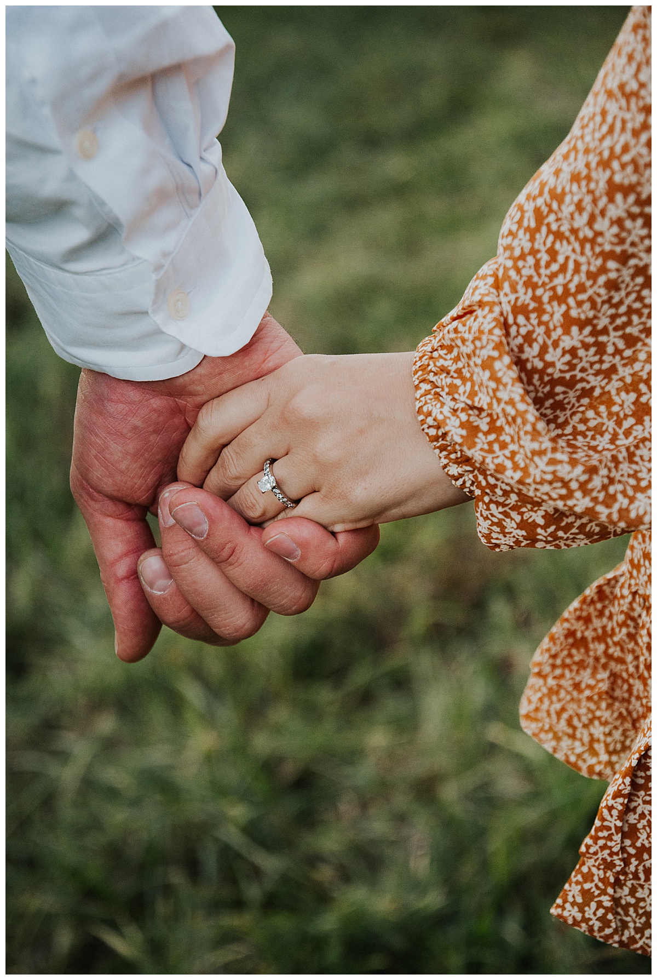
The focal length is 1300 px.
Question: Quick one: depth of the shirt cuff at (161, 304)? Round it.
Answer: 58 centimetres

